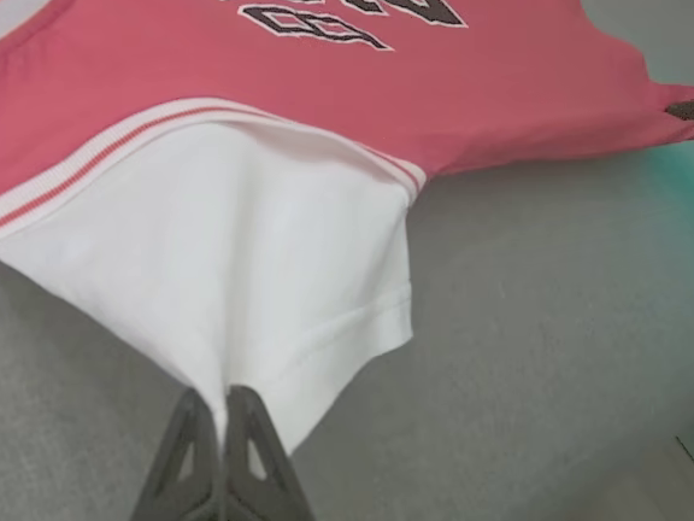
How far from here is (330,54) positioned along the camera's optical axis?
0.281m

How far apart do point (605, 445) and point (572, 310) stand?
6.4cm

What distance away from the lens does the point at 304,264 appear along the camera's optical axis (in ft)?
0.502

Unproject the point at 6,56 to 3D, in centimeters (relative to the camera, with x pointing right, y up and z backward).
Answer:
(-11.3, 7.0, -19.0)

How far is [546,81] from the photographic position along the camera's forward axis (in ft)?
1.153

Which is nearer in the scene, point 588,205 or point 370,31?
point 370,31

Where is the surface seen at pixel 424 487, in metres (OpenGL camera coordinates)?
(0.029, -0.083, -0.217)

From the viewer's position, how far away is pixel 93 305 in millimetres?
129

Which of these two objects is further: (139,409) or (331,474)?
(331,474)

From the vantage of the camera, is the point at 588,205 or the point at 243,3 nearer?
the point at 243,3

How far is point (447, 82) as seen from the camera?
1.006 feet

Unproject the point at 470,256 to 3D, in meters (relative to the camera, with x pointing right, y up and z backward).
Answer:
(0.052, 0.001, -0.278)

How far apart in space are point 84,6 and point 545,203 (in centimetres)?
23.2

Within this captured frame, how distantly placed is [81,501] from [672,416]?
0.307 meters

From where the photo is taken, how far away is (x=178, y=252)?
0.447 feet

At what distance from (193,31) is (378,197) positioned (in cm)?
11.7

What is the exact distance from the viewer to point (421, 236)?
265 millimetres

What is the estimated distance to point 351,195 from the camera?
0.593 ft

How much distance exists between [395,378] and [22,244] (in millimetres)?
141

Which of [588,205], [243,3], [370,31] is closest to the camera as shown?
[243,3]

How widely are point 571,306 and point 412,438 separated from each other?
0.122 metres

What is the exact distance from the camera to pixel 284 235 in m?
0.158

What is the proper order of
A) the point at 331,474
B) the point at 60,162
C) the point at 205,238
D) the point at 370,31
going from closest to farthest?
1. the point at 205,238
2. the point at 60,162
3. the point at 331,474
4. the point at 370,31
